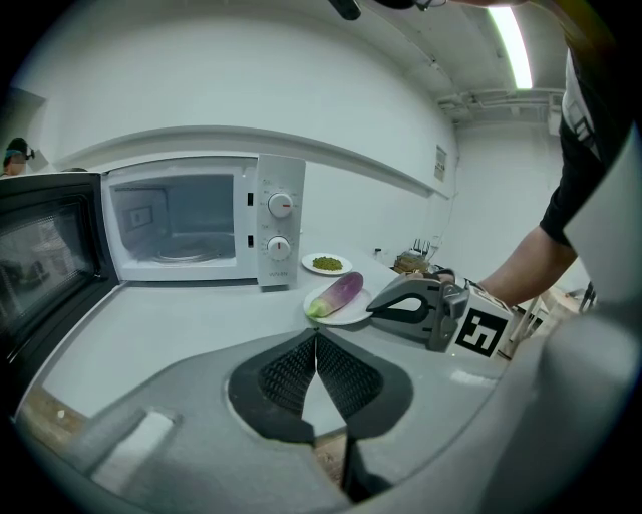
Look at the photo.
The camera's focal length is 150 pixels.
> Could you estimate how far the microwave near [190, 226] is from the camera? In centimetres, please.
About 43.9 cm
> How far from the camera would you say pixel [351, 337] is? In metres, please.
About 0.086 m
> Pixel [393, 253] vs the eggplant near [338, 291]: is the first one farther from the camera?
Yes
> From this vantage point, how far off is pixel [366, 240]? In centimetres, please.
About 189.6 cm
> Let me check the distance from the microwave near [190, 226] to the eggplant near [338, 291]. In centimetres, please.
About 54.6 cm
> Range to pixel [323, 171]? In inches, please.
About 53.9 in
